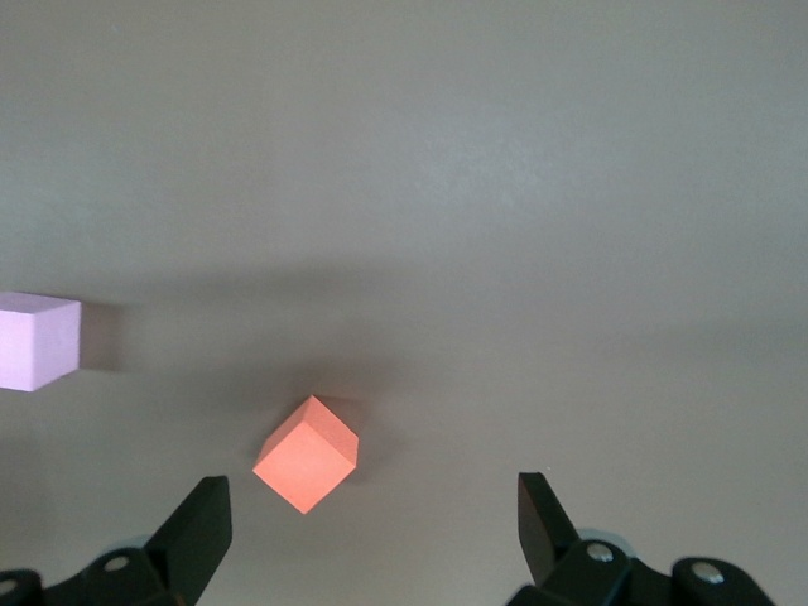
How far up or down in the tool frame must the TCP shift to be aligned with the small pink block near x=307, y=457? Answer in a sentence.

Go 3.6 inches down.

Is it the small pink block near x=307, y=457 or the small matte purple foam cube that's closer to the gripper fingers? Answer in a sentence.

The small pink block is the nearer one.

